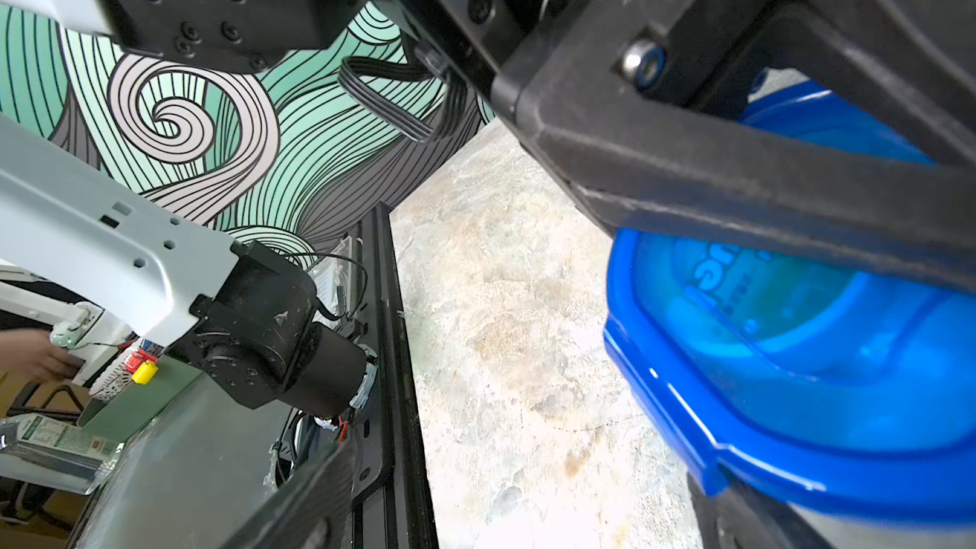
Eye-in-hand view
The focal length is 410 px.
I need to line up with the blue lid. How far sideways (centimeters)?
right by 5.8
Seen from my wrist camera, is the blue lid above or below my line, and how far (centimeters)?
up by 3.7
